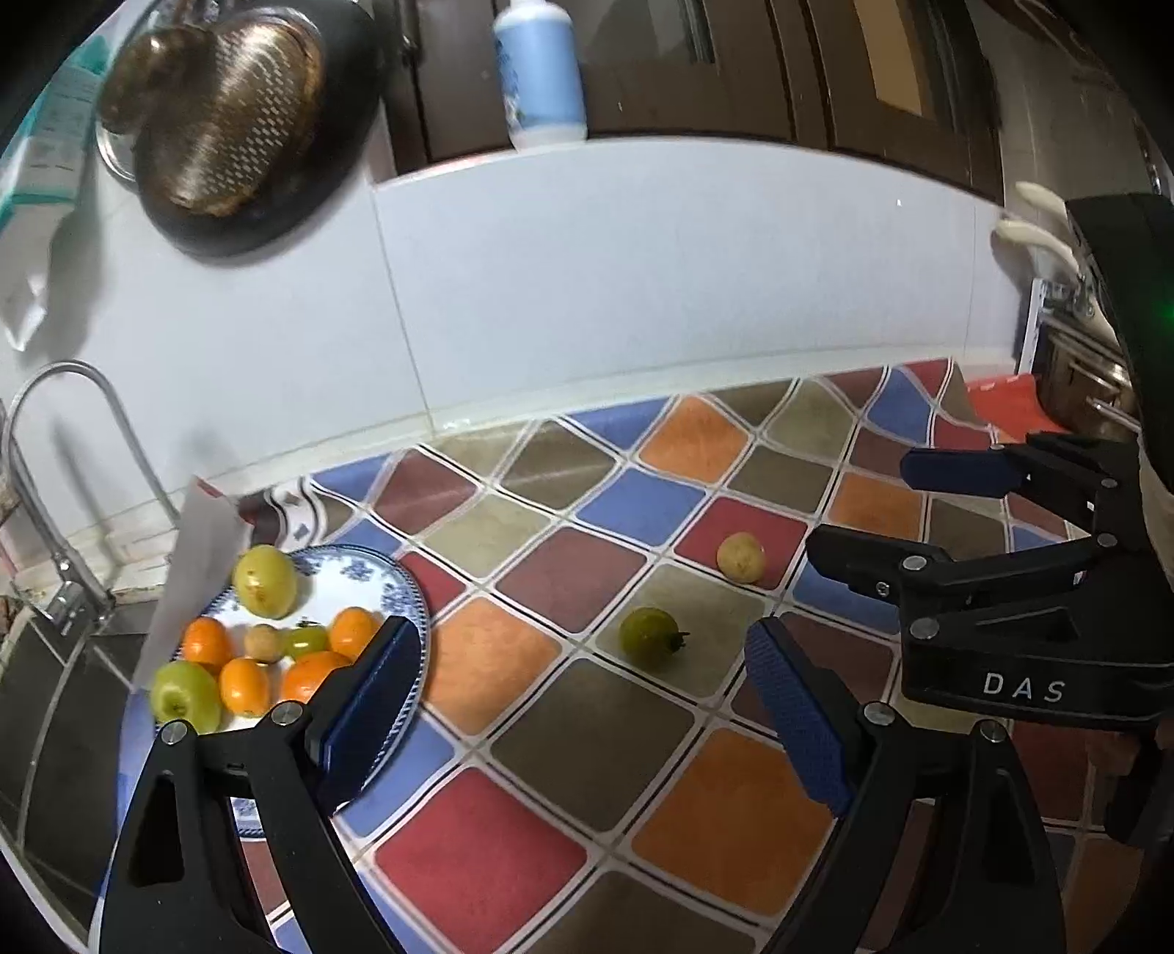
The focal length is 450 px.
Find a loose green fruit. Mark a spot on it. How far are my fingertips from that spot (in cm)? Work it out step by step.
Where the fingertips would meet: at (581, 616), depth ≈ 13.1 cm
Loose green fruit: at (646, 638), depth ≈ 19.5 cm
Ahead = object depth − fingertip depth = 19.5 − 13.1 = 6.4 cm
Right of the fingertips ≈ 2.9 cm
Down from the fingertips ≈ 2.8 cm
Total distance = √(ahead² + right² + down²) = √(6.4² + 2.9² + 2.8²) = 7.6 cm
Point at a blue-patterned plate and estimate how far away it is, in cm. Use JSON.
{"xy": [400, 588], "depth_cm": 25.3}
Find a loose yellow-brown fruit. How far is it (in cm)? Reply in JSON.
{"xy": [742, 557], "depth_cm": 22.7}
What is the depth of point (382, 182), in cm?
23.8
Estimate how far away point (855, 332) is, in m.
0.346
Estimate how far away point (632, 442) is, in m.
0.340
